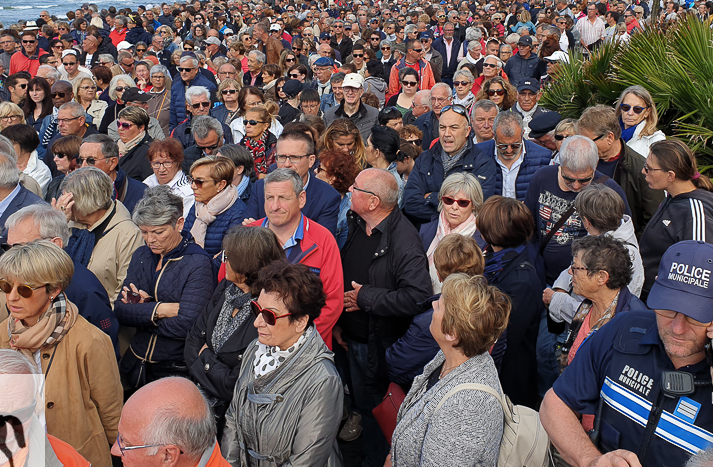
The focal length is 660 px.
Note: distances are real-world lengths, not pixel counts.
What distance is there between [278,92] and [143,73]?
214 cm

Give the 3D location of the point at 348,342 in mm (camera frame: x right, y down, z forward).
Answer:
(-58, 776, 4699)

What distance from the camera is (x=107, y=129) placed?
807 centimetres

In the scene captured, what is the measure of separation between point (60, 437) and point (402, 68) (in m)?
8.09

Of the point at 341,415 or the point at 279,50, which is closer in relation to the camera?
the point at 341,415

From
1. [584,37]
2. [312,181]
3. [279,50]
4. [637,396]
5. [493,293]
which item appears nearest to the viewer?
[637,396]

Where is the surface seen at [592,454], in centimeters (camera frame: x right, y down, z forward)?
(93, 87, 262)

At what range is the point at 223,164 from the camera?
16.7 feet

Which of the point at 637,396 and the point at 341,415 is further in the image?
the point at 341,415

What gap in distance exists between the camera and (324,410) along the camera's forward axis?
313cm

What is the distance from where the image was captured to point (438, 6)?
1091 inches

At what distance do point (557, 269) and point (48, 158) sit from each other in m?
5.76

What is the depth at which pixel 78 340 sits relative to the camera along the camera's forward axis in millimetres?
3308

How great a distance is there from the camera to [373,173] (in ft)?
14.5

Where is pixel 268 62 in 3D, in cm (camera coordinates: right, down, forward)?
(-171, -331, 1268)

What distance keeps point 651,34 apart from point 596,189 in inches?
170

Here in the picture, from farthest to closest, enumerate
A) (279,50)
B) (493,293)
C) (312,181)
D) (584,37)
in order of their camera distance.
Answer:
1. (584,37)
2. (279,50)
3. (312,181)
4. (493,293)

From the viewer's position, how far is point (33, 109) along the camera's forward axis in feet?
29.1

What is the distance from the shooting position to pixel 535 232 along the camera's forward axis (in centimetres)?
513

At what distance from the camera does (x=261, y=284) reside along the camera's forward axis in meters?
3.26

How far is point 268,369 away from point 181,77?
7.64 m

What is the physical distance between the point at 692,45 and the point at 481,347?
514cm

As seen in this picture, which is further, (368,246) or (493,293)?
(368,246)
